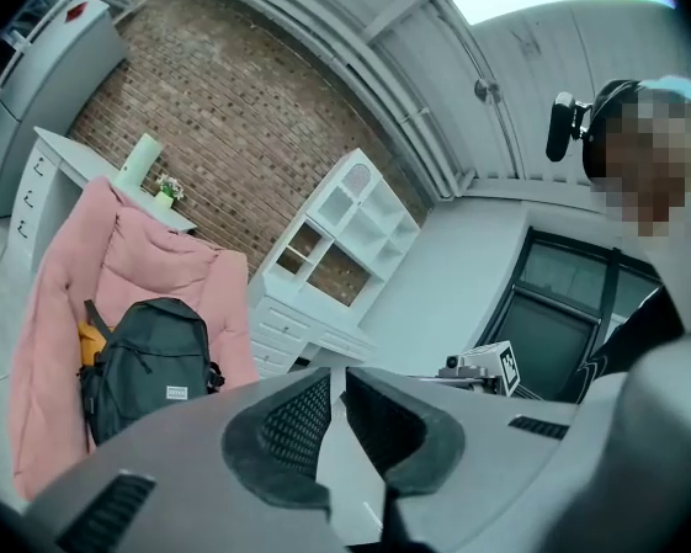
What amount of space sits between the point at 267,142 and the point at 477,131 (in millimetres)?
1868

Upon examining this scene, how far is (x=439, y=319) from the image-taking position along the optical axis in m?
1.457

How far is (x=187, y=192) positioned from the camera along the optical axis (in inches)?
40.45

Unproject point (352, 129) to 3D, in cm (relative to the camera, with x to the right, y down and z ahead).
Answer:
(6.6, -134.9, 143.9)

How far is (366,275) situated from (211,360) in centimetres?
164.0

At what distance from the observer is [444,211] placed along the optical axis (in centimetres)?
202.3

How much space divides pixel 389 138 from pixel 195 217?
192.4 centimetres

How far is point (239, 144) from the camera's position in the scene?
109.1 centimetres

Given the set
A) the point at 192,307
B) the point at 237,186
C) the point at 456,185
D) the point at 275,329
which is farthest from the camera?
the point at 456,185

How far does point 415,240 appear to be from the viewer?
6.910 feet

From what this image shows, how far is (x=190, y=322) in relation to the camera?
1.334ft

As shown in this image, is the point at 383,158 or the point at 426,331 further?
the point at 383,158

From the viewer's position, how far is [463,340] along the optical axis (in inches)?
48.72

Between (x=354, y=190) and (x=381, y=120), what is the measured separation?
37.82 inches

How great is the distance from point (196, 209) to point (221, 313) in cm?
103.1

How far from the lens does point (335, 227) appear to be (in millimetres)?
1325

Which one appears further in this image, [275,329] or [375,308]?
[375,308]

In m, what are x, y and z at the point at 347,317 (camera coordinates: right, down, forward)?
(0.024, 0.400, 1.793)

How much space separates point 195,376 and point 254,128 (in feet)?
5.199

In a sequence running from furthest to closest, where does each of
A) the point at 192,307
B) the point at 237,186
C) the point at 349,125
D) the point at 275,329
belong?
1. the point at 349,125
2. the point at 237,186
3. the point at 275,329
4. the point at 192,307

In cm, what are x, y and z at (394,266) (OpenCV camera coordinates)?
(47.0, -9.4, 173.3)

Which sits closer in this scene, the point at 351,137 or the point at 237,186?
the point at 237,186

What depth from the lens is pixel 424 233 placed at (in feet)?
6.796
